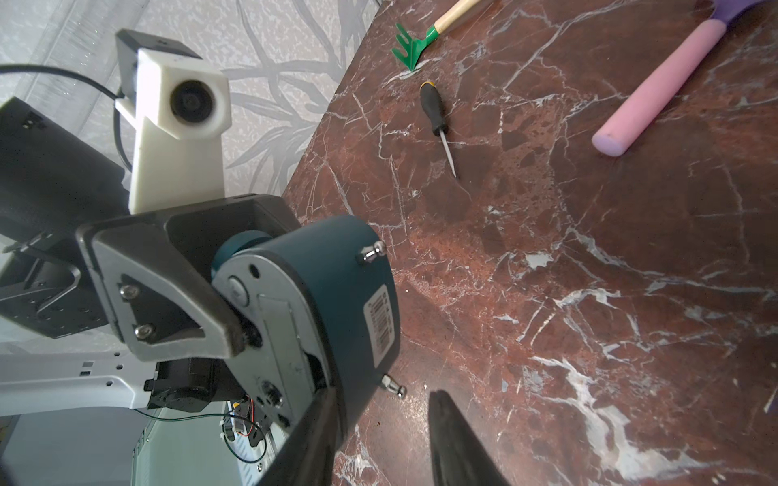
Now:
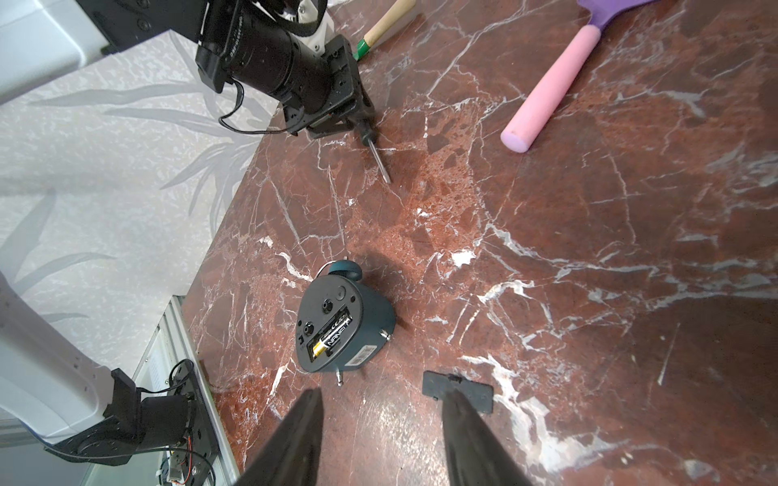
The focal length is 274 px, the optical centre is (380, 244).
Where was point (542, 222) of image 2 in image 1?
[634, 232]
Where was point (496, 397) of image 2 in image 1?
[570, 401]
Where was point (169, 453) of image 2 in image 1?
[231, 407]
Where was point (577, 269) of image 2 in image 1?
[674, 284]
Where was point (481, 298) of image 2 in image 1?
[558, 302]
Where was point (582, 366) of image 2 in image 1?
[671, 382]
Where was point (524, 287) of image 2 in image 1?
[608, 296]
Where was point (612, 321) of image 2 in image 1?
[712, 341]
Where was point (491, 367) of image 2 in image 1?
[566, 371]
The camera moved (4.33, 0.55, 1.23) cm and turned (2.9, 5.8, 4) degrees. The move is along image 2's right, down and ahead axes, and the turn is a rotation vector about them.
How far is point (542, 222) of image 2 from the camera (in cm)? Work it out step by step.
In image 1: (634, 232)
Lens distortion: small
With the camera's turn undone = (634, 232) rotated by (-2.9, -5.8, -4) degrees = (585, 231)
Parallax in x = 585 - 542 = 43 px
Pixels from centre = 585 - 380 = 205 px
Depth = (focal length × move right - pixels from centre × move ahead) / parallax = (274 × 4.33 - 205 × 1.23) / 43 = (1186.42 - 252.15) / 43 = 934.27 / 43 = 21.7 cm
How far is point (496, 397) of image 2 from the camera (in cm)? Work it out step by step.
In image 1: (570, 401)
Lens distortion: small, but non-square pixels can throw off triangulation
Estimated depth ≈ 19.9 cm
